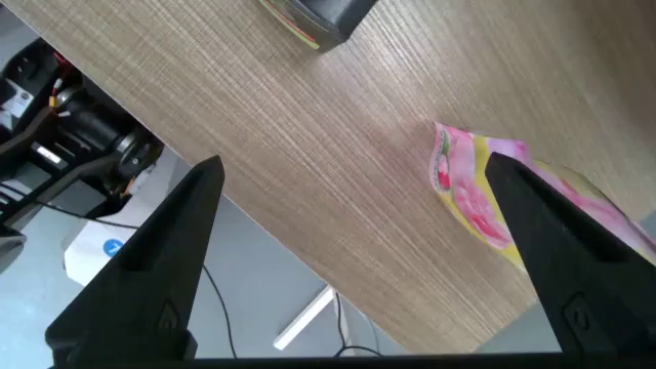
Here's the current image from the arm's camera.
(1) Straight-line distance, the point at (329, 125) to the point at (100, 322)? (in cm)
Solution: 20.4 centimeters
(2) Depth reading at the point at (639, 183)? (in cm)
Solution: 29.7 centimeters
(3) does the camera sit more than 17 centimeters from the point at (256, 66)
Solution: yep
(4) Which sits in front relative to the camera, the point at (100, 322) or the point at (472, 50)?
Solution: the point at (100, 322)
